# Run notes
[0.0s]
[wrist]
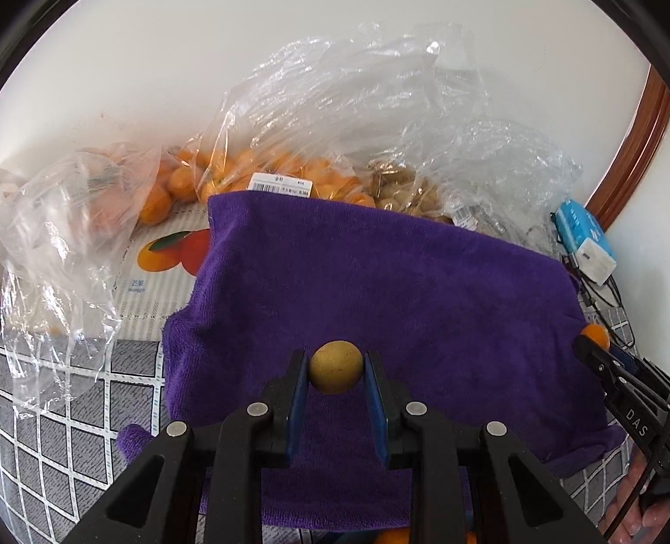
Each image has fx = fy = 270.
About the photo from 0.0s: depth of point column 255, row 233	7 inches
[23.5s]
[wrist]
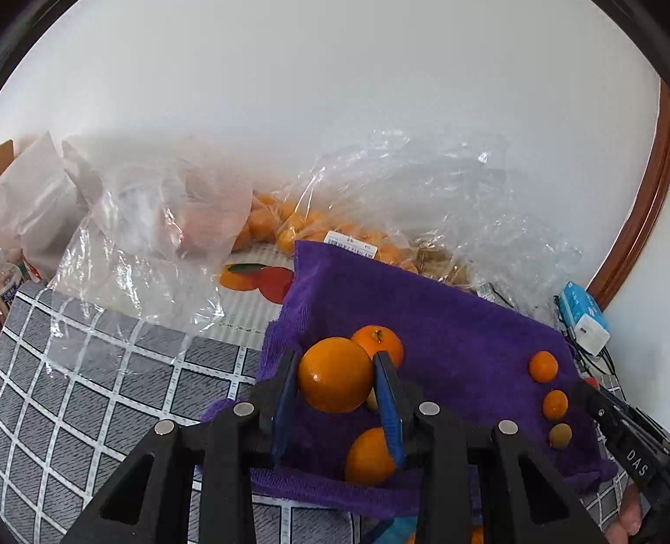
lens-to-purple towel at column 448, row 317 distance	10 inches
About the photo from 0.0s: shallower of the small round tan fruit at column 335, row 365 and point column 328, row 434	the small round tan fruit at column 335, row 365
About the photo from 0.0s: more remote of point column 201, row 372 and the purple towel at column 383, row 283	the purple towel at column 383, row 283
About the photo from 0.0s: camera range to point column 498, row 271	9 inches
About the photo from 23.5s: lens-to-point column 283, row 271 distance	11 inches
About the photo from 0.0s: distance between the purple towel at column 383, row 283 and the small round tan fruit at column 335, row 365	4 inches
